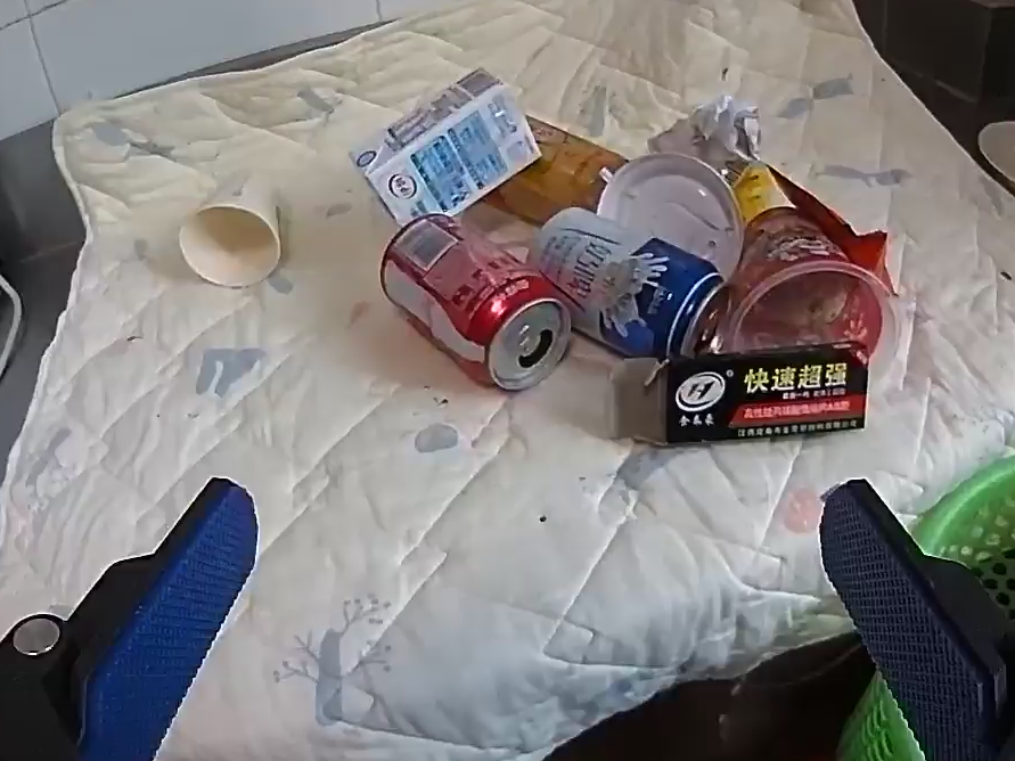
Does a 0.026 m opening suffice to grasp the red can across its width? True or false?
false

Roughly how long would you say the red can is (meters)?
Around 0.118 m, longest side.

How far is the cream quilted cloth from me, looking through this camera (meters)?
Somewhere near 0.293 m.

